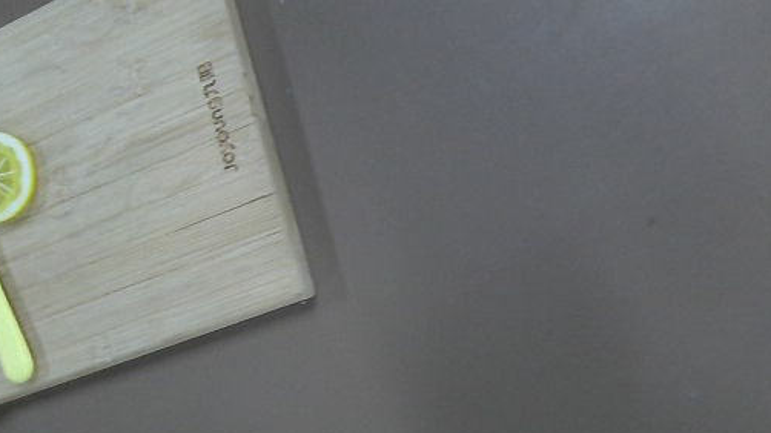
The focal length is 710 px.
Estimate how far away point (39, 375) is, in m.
0.461
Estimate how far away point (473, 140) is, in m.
0.408
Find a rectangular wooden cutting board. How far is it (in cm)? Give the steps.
Pixel: (154, 240)
Opposite edges: (50, 3), (148, 352)
Size in pixels = √((148 - 50)² + (352 - 3)²) = 362 px
Actual size ≈ 24.0 cm
Distance from the camera = focal length · actual size / size in pixels = 710 · 24.0 / 362 = 47.1 cm
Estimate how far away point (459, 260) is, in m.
0.409
